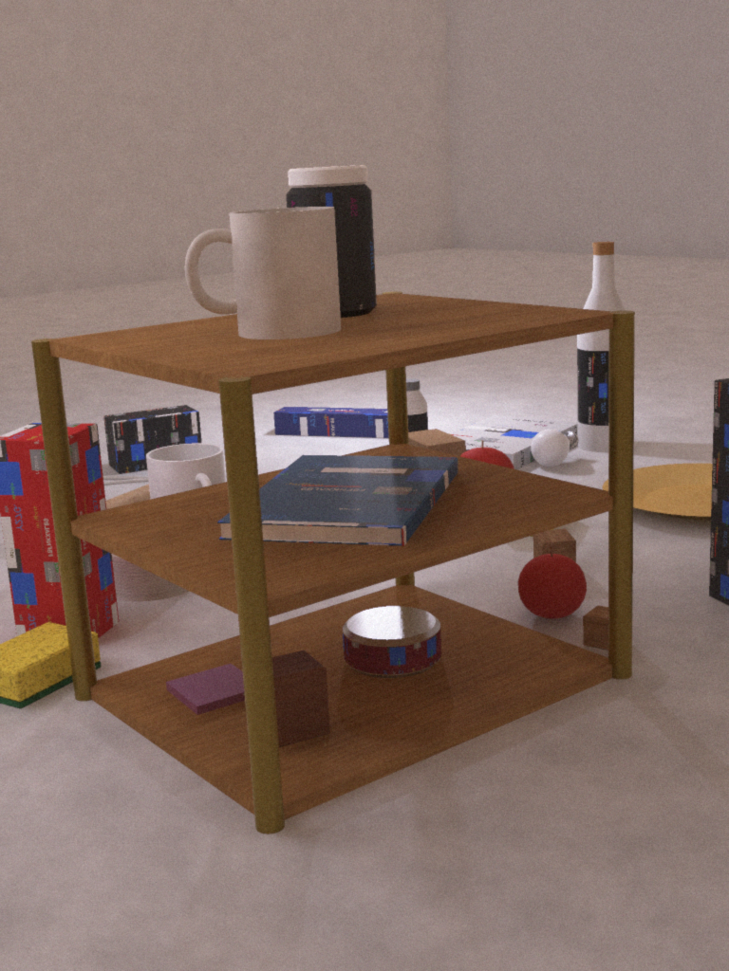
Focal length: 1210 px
**Question:** How far away does the book at pixel (351,499) sit from the point where this was shot? No need to be exact.
**Answer:** 1.0 m.

**Question:** Verify: the block at pixel (300,698) has smaller depth from the camera than the box at pixel (331,422). Yes or no?
**Answer:** Yes.

**Question:** Is the distance from the camera to the point at (319,26) greater than the distance to the point at (0,573)? Yes or no?
**Answer:** Yes.

**Question:** Depth reading at the point at (181,181)? No need to be exact.
**Answer:** 4.9 m.

**Question:** If I drew a straight line from the point at (0,573) to the block at pixel (300,698), how long would it be? No need to be exact.
**Answer:** 0.6 m.

